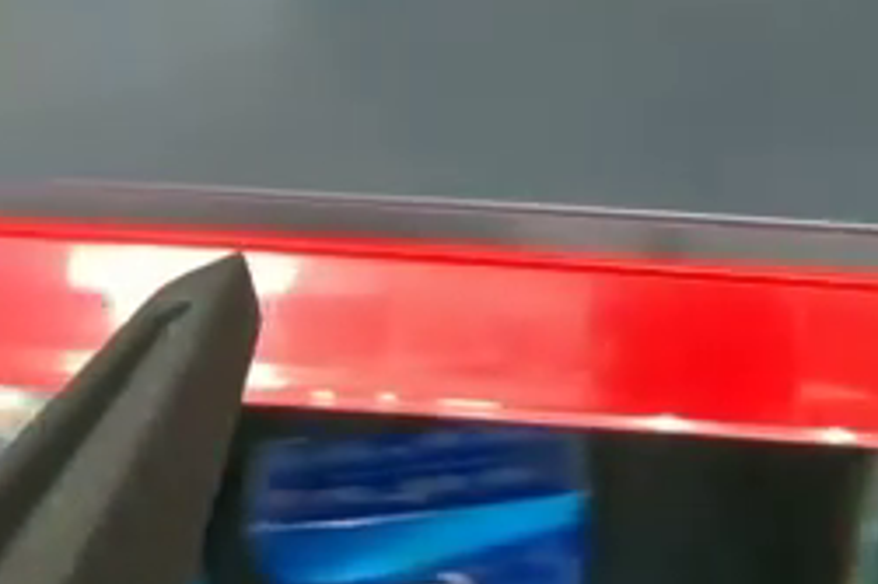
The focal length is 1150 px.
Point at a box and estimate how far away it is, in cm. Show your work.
Location: (414, 526)
Endpoints: (262, 566), (582, 539)
Apparent size = sqrt((582 - 262)^2 + (566 - 539)^2) = 321 px
Real size: about 14.1 cm
Depth = focal length * real size / apparent size = 1150 * 14.1 / 321 = 50.5 cm
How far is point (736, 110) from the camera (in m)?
0.272
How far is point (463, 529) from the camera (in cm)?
49.9
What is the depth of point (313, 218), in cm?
24.6
